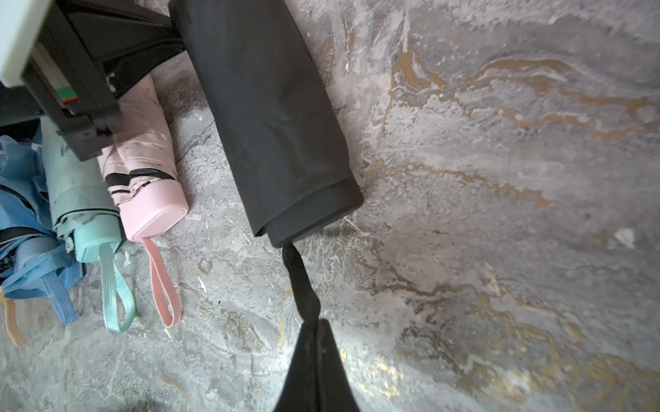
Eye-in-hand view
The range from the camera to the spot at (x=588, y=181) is 9 cm.
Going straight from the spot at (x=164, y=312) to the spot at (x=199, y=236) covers 6 cm.
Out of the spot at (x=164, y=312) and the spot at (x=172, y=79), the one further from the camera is the spot at (x=172, y=79).
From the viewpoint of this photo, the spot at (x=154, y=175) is 17 cm away.
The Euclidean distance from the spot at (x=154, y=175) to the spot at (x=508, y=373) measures 24 cm.
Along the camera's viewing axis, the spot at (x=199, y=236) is 18 cm out.
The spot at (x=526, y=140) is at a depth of 10 cm.
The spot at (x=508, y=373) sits 10 cm from the camera.
